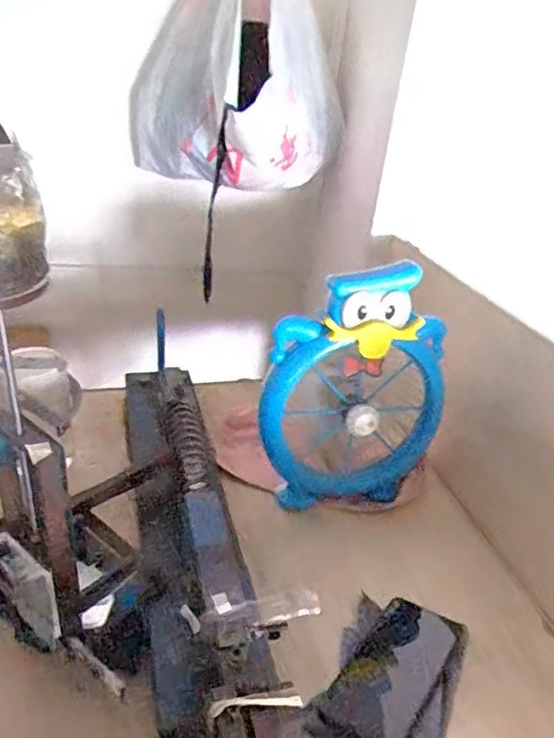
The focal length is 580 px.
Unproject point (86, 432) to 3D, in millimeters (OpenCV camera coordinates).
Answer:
(-274, 92, 833)

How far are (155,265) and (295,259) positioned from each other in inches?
12.48

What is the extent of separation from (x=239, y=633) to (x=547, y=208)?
3.781 feet

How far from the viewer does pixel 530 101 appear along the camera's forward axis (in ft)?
3.420

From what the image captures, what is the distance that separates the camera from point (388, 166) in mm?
907

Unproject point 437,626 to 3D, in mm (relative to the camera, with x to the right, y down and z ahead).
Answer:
(158, 254, 571)

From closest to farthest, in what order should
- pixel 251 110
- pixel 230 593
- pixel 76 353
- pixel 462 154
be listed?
1. pixel 230 593
2. pixel 251 110
3. pixel 462 154
4. pixel 76 353

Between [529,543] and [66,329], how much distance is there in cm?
94.3

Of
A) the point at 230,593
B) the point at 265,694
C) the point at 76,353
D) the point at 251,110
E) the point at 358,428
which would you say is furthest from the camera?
the point at 76,353

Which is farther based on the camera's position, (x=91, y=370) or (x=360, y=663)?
(x=91, y=370)

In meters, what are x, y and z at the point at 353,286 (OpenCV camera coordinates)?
(0.083, -0.089, 0.625)

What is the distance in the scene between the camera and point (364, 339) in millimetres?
645

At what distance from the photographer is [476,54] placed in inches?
35.62

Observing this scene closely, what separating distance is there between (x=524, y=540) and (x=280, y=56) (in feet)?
2.336

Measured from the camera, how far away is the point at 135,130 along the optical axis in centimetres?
96.3

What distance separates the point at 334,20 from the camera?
3.179 ft

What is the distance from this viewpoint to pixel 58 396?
687 millimetres

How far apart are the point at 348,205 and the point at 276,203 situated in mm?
163

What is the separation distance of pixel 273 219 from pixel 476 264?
460 mm

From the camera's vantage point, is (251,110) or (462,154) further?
(462,154)

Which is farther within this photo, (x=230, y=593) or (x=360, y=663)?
(x=360, y=663)

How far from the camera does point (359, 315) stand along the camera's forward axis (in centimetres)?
63.5

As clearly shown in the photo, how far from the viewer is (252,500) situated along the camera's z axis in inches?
28.93
